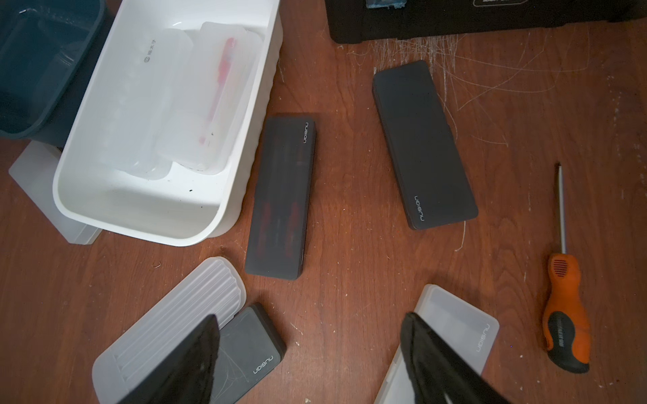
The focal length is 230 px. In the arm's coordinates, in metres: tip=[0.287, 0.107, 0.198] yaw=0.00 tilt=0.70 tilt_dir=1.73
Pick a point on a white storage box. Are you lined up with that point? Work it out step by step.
White storage box: at (139, 209)
Going straight down, the gripper lands at: (333, 280)
Error right in the image ≈ -0.271 m
Error up in the image ≈ 0.083 m
Image right, in the arm's axes = (cos(yaw), sin(yaw)) = (cos(0.00), sin(0.00)) = (1.000, 0.000)
Image up, in the arm's axes = (-sin(yaw), cos(yaw)) = (0.000, 1.000)
Move = error right × image right + error up × image up = -0.271 × (1.000, 0.000) + 0.083 × (0.000, 1.000) = (-0.271, 0.083) m
Goal = tip + move = (0.287, 0.107) + (-0.271, 0.083) = (0.016, 0.190) m
Length of the move = √((-0.271)² + 0.083²) = 0.283 m
Lined up (within 0.02 m)? 0.283 ≥ 0.02, so no
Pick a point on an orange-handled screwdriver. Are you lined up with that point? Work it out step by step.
Orange-handled screwdriver: at (563, 307)
Going straight down, the gripper lands at: (333, 280)
Error right in the image ≈ 0.224 m
Error up in the image ≈ -0.017 m
Image right, in the arm's axes = (cos(yaw), sin(yaw)) = (cos(0.00), sin(0.00)) = (1.000, 0.000)
Image up, in the arm's axes = (-sin(yaw), cos(yaw)) = (0.000, 1.000)
Move = error right × image right + error up × image up = 0.224 × (1.000, 0.000) + (-0.017) × (0.000, 1.000) = (0.224, -0.017) m
Goal = tip + move = (0.287, 0.107) + (0.224, -0.017) = (0.511, 0.090) m
Length of the move = √(0.224² + (-0.017)²) = 0.225 m
Lined up (within 0.02 m)? 0.225 ≥ 0.02, so no
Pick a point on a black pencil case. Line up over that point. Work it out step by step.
Black pencil case: at (280, 198)
Going straight down, the gripper lands at: (333, 280)
Error right in the image ≈ -0.065 m
Error up in the image ≈ 0.092 m
Image right, in the arm's axes = (cos(yaw), sin(yaw)) = (cos(0.00), sin(0.00)) = (1.000, 0.000)
Image up, in the arm's axes = (-sin(yaw), cos(yaw)) = (0.000, 1.000)
Move = error right × image right + error up × image up = -0.065 × (1.000, 0.000) + 0.092 × (0.000, 1.000) = (-0.065, 0.092) m
Goal = tip + move = (0.287, 0.107) + (-0.065, 0.092) = (0.222, 0.199) m
Length of the move = √((-0.065)² + 0.092²) = 0.113 m
Lined up to begin with (within 0.02 m)? 0.113 ≥ 0.02, so no
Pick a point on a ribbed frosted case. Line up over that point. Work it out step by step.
Ribbed frosted case: at (168, 332)
Going straight down, the gripper lands at: (333, 280)
Error right in the image ≈ -0.205 m
Error up in the image ≈ -0.062 m
Image right, in the arm's axes = (cos(yaw), sin(yaw)) = (cos(0.00), sin(0.00)) = (1.000, 0.000)
Image up, in the arm's axes = (-sin(yaw), cos(yaw)) = (0.000, 1.000)
Move = error right × image right + error up × image up = -0.205 × (1.000, 0.000) + (-0.062) × (0.000, 1.000) = (-0.205, -0.062) m
Goal = tip + move = (0.287, 0.107) + (-0.205, -0.062) = (0.082, 0.045) m
Length of the move = √((-0.205)² + (-0.062)²) = 0.214 m
Lined up to begin with (within 0.02 m)? 0.214 ≥ 0.02, so no
